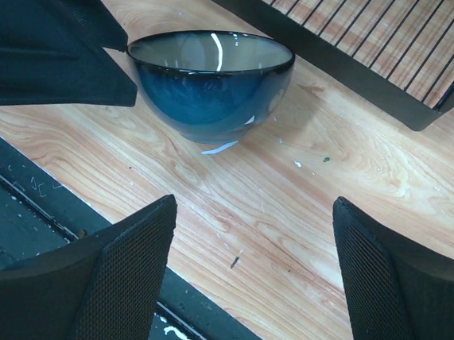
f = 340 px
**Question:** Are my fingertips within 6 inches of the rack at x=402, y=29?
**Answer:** No

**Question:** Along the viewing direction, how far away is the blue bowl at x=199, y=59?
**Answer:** It's about 10.9 inches away.

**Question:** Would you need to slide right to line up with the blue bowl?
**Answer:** No

